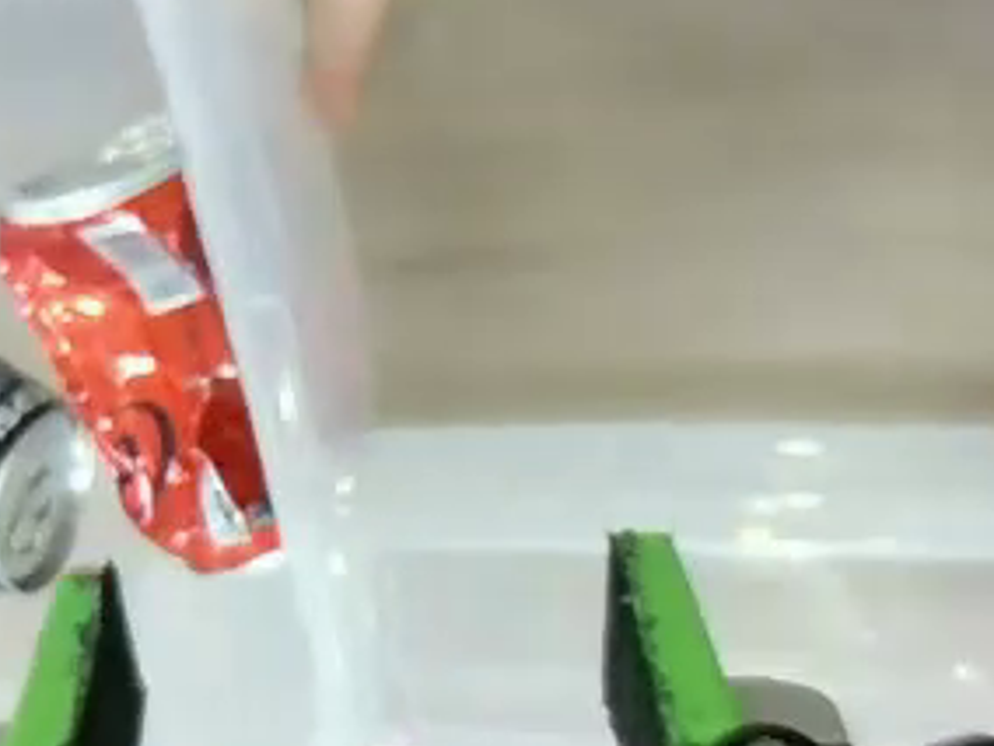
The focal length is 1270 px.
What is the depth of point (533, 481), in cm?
40.9
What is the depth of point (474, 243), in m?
0.401
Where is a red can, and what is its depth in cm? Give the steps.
Location: (106, 274)
Opposite edges: (77, 169), (190, 566)
Apparent size = √((190 - 77)² + (566 - 169)²) = 413 px
Actual size ≈ 9.2 cm
Depth = focal length × actual size / apparent size = 1270 × 9.2 / 413 = 28.3 cm
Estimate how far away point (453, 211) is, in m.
0.398
